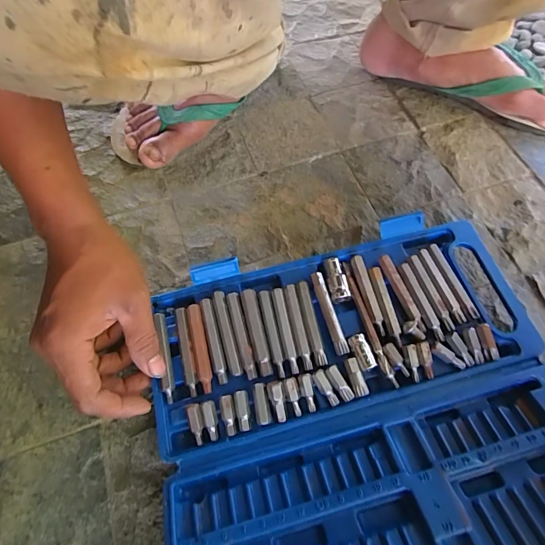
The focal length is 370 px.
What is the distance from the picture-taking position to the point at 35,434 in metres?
0.304

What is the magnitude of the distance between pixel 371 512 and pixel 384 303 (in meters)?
0.152

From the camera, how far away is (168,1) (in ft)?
0.480

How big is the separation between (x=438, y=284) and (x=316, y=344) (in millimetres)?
121

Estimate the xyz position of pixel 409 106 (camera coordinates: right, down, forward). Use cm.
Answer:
(17.2, -21.0, 46.8)

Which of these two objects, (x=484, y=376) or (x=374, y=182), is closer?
(x=484, y=376)

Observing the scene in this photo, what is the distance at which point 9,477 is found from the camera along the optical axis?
0.949 ft

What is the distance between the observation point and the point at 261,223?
1.284 ft

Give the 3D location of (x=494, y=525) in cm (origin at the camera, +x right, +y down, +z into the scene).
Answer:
(14.0, 15.9, 24.3)

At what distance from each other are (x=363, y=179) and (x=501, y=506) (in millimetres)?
310

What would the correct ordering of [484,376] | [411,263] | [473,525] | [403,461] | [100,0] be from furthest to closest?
1. [411,263]
2. [484,376]
3. [403,461]
4. [473,525]
5. [100,0]

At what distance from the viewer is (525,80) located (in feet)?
1.392

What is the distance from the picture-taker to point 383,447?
0.281m

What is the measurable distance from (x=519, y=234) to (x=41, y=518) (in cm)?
48.9

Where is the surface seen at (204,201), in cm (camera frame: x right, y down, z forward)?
(-7.5, -7.9, 40.4)

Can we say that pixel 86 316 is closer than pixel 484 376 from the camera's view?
Yes

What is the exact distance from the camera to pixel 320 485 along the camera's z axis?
26.4 cm

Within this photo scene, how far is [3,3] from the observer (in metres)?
0.104

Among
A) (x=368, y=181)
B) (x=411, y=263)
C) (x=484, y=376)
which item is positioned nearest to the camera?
(x=484, y=376)

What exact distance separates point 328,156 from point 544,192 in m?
0.239

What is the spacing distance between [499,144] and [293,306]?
13.16 inches

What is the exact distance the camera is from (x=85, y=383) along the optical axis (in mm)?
252

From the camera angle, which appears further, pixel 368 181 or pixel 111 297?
pixel 368 181
